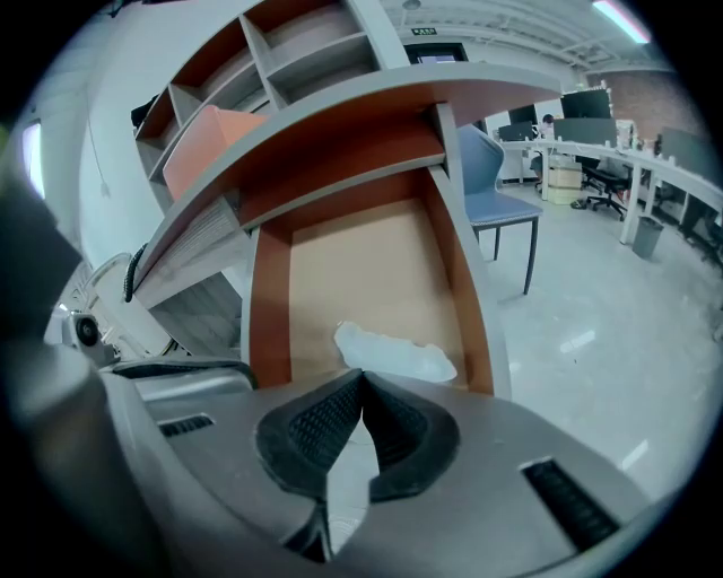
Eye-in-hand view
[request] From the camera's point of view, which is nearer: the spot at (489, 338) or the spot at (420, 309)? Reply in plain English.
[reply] the spot at (489, 338)
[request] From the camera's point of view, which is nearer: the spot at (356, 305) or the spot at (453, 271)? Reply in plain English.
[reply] the spot at (453, 271)
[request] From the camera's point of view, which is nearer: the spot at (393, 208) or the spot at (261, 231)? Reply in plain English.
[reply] the spot at (261, 231)
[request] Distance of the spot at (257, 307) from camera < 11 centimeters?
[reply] no
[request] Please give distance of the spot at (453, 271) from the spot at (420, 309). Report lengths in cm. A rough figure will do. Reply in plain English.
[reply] That's roughly 4 centimeters.
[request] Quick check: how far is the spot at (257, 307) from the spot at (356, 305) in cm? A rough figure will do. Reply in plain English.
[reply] Close to 9 centimeters.
